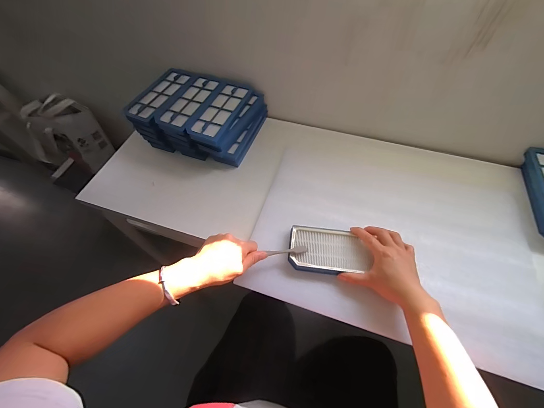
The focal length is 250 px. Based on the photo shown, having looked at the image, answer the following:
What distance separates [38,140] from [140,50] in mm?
518

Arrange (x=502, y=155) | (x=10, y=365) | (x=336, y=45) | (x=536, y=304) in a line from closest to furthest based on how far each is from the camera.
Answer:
1. (x=10, y=365)
2. (x=536, y=304)
3. (x=336, y=45)
4. (x=502, y=155)

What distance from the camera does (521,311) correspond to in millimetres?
414

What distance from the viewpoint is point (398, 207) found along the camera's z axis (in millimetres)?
555

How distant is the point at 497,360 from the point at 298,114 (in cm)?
65.0

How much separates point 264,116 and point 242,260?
1.422ft

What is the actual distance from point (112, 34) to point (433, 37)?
1.032m

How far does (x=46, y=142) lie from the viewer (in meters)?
0.946

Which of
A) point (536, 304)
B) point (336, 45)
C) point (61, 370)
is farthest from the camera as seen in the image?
point (336, 45)

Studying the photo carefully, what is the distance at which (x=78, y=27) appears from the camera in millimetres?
826

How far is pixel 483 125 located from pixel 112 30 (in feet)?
3.928

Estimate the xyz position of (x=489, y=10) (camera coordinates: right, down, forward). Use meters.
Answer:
(0.357, -0.317, 0.407)

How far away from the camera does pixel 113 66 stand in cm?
98.0

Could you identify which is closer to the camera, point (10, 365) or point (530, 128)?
point (10, 365)

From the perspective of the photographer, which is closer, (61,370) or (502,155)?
(61,370)

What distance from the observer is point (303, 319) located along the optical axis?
0.836 m

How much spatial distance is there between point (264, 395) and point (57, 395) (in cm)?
53.9

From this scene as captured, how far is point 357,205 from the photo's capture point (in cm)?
57.8

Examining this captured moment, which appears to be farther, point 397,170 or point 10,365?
point 397,170

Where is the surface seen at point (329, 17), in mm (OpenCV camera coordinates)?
(116, -377, 500)

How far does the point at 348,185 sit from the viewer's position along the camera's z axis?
0.605 metres

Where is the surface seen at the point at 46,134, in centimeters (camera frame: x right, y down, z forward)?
(-79.0, -24.4, 86.8)

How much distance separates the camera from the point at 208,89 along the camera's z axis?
25.03 inches
